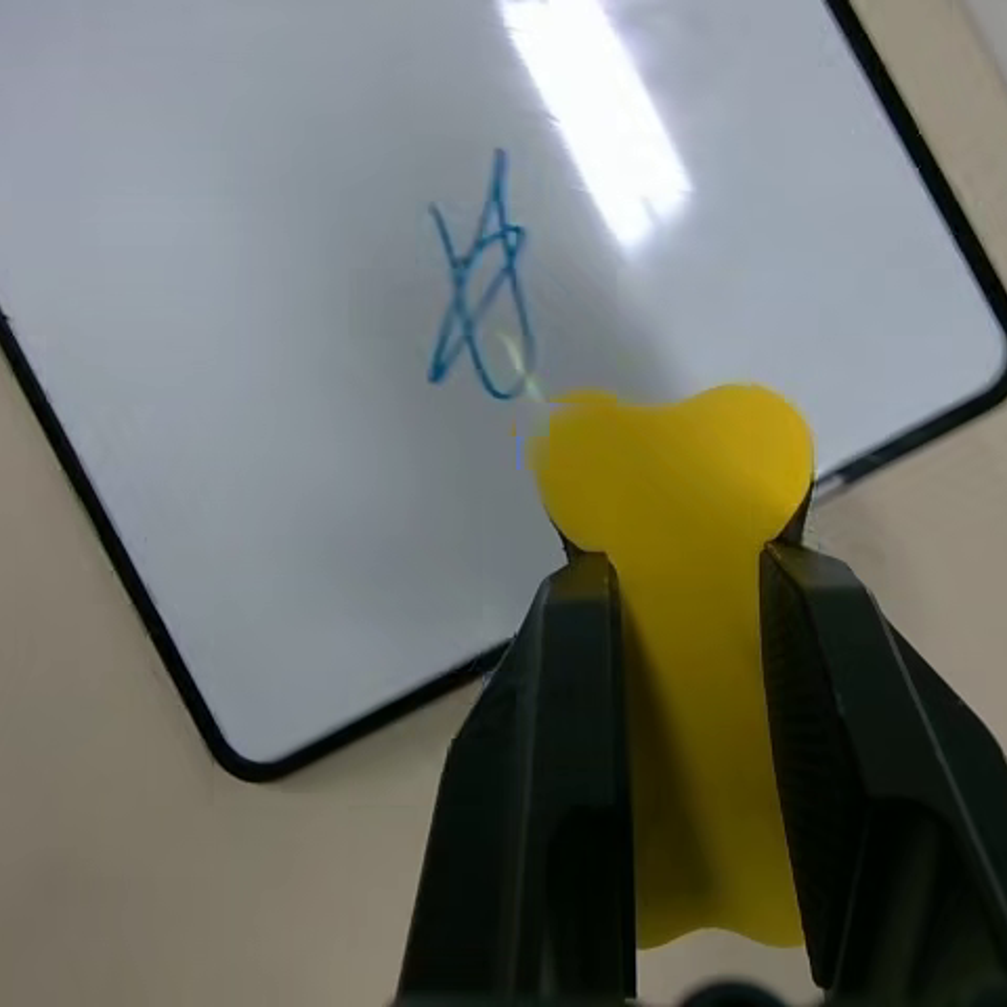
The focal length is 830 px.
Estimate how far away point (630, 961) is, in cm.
6.9
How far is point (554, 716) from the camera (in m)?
0.07
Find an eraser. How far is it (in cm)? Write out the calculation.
Location: (676, 473)
Edges: (670, 403), (670, 940)
Size in pixels = 940 - 403 = 537 px
Real size: about 6.1 cm
Distance from the camera = focal length * real size / size in pixels = 830 * 6.1 / 537 = 9.4 cm
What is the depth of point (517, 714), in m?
0.07
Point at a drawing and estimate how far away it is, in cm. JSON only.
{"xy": [479, 307], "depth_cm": 20.3}
